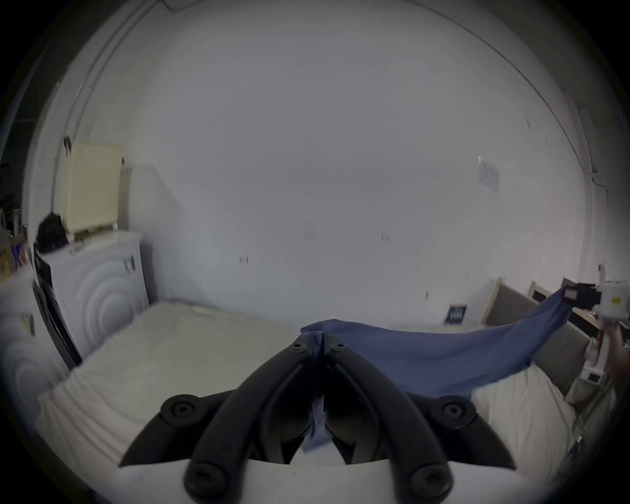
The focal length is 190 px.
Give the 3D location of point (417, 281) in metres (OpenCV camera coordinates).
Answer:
(0.539, 0.154, 0.885)

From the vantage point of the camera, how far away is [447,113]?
0.67 metres

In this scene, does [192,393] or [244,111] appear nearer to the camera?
[192,393]

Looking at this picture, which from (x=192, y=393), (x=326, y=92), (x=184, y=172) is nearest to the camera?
(x=192, y=393)

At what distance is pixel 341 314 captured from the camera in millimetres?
918

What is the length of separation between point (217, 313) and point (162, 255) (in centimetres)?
50.6

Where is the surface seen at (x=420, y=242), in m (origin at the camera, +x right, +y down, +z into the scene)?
(0.523, -0.050, 0.836)

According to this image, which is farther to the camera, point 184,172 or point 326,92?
point 184,172

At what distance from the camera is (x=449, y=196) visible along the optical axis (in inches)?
30.72

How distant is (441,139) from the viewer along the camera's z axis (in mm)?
710

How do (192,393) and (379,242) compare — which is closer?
(192,393)

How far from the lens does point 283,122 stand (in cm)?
70.8

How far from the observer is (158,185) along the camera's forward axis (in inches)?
29.77

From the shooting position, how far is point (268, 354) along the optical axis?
1.962 ft

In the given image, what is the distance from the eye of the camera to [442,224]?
815mm

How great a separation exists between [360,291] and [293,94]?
1.02 metres

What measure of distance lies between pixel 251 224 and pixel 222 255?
22.1 cm

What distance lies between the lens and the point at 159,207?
784 millimetres

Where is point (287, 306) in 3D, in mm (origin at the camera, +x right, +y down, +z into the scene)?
(-140, 270, 907)

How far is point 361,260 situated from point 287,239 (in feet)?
1.17

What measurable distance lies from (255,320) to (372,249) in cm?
63.1

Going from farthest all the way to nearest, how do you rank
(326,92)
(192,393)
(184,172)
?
(184,172)
(326,92)
(192,393)

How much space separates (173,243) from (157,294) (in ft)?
1.34
